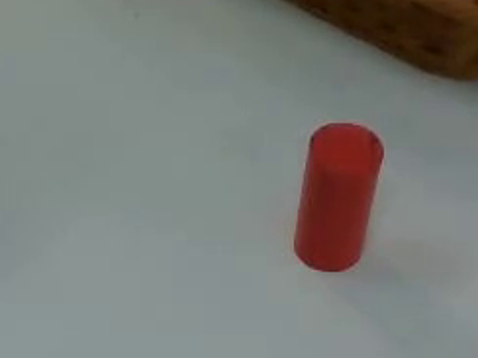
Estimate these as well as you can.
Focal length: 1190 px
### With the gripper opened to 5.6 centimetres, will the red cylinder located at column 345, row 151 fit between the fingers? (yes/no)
yes

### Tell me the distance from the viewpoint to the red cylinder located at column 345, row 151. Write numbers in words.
forty-six centimetres

